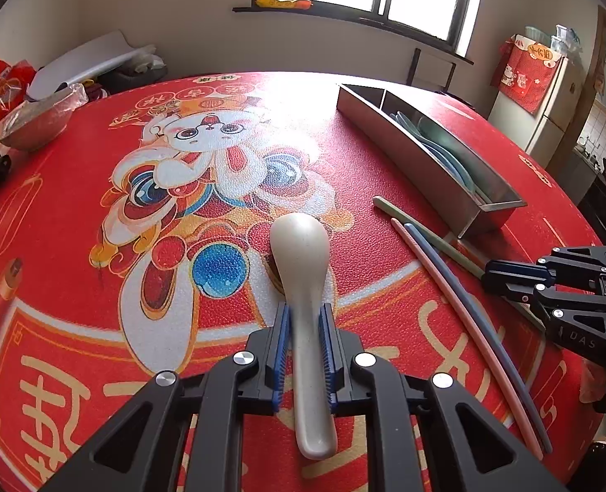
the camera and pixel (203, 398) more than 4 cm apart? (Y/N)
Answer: Y.
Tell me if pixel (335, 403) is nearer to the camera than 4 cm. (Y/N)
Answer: N.
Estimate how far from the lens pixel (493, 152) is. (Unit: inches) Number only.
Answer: 14.3
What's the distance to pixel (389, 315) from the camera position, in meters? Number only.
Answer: 0.138
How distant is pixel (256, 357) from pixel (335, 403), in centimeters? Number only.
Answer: 3.0
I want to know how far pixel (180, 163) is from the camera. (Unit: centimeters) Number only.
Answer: 21.2
